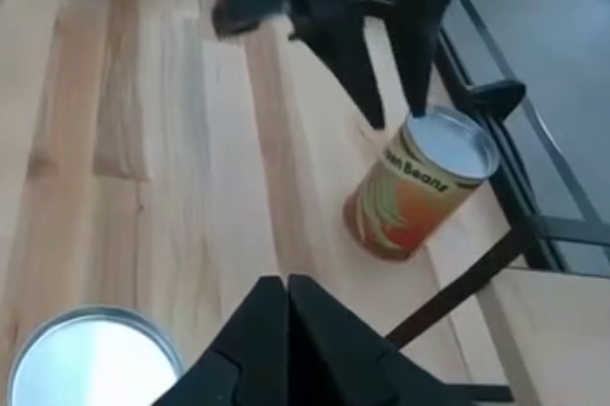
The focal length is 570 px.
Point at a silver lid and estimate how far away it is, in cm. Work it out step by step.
Location: (455, 144)
Edges: (421, 117), (492, 171)
Size in the image = √((492 - 421)² + (171 - 117)²) = 89 px
Physical size ≈ 5.8 cm
Depth = focal length · physical size / size in the image = 570 · 5.8 / 89 = 37.1 cm
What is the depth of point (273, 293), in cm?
9.5
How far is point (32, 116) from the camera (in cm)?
42.1
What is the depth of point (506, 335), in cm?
22.6
